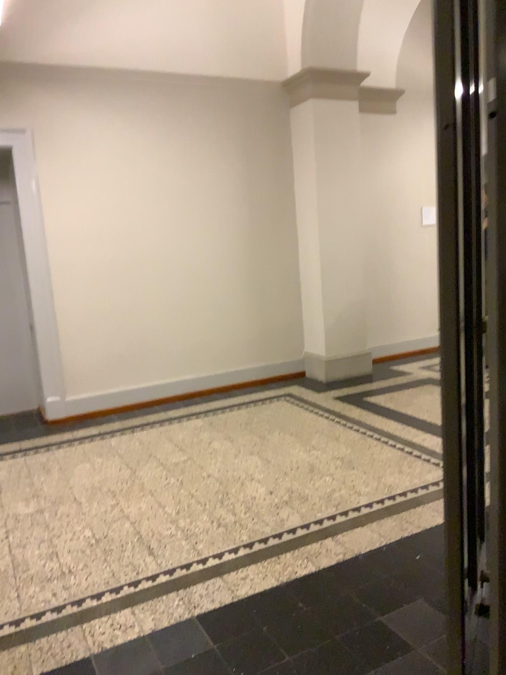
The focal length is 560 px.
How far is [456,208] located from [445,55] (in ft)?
1.34

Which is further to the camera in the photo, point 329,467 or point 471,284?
point 329,467

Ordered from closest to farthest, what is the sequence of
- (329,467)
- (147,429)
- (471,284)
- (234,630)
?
1. (471,284)
2. (234,630)
3. (329,467)
4. (147,429)

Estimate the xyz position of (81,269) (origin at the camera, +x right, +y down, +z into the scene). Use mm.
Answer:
(-1510, -542, 4980)

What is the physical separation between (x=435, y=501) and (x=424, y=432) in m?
1.10

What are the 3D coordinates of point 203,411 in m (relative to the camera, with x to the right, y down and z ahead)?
(-0.43, 0.72, 4.96)

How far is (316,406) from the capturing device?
486 centimetres

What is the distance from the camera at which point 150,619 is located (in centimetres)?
219

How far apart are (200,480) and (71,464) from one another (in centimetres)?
103

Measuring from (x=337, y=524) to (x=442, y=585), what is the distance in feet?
2.29

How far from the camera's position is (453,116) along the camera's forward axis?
5.03 ft

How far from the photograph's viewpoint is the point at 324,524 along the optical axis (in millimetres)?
2840

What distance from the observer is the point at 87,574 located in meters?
2.54

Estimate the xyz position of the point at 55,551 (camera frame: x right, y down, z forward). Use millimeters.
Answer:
(-966, 1086, 2760)

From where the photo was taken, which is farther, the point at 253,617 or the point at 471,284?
the point at 253,617

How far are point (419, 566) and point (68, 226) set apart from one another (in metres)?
3.96

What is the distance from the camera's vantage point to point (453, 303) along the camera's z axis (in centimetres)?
158

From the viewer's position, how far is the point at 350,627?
6.76ft

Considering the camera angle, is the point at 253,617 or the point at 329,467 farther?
the point at 329,467

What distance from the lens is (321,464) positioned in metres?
3.62

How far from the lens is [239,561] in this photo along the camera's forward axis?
8.36ft

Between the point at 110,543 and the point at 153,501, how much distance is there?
467mm

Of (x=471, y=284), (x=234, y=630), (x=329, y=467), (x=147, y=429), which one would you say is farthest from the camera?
(x=147, y=429)
